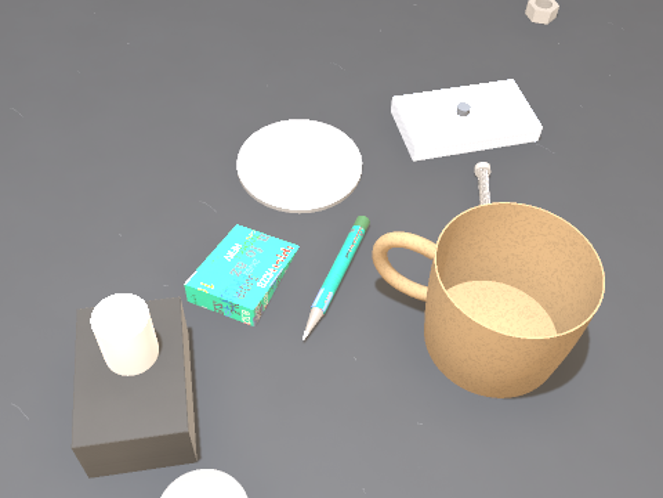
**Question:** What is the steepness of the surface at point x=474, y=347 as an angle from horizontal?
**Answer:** 88°

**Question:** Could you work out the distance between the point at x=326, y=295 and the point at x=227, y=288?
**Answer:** 6.7 centimeters

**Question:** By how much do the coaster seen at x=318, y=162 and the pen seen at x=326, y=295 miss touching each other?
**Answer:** 2.3 centimeters

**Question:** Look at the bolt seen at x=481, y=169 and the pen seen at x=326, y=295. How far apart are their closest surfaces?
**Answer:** 8.6 centimeters

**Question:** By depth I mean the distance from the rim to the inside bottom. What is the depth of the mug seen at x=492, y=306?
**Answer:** 7.7 centimeters

